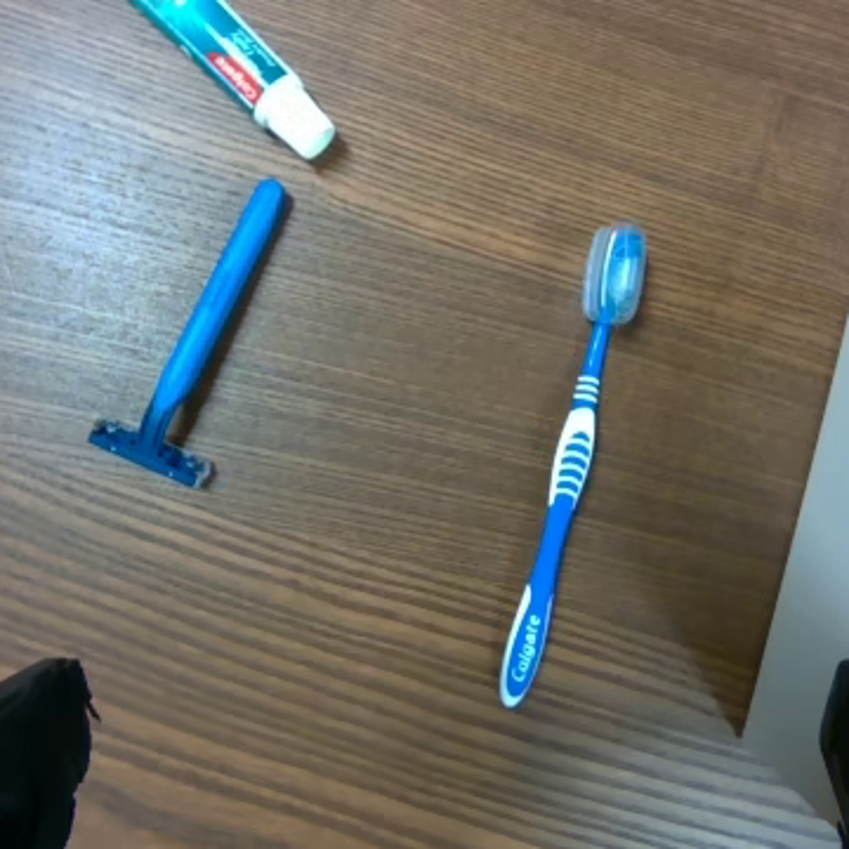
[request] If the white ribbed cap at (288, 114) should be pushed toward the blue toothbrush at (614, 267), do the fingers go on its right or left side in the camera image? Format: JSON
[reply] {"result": "left"}
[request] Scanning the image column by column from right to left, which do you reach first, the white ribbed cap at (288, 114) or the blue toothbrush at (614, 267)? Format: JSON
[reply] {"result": "the blue toothbrush"}
